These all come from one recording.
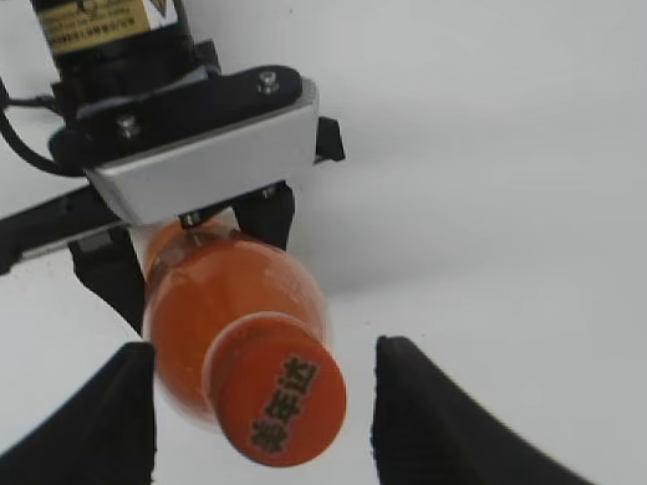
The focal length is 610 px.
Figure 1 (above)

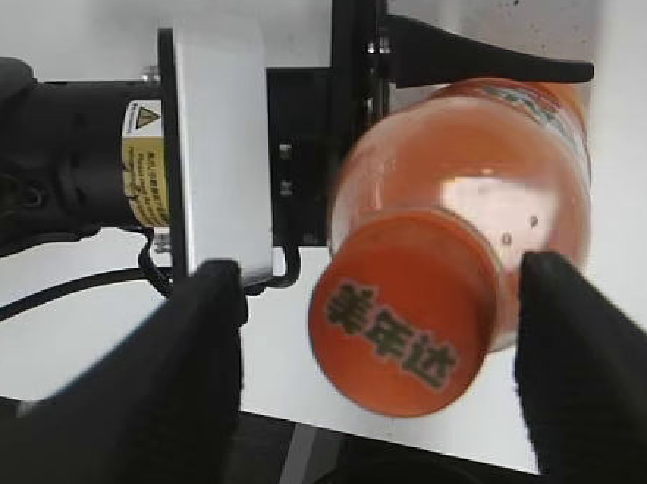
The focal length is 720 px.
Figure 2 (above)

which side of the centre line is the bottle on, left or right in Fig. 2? right
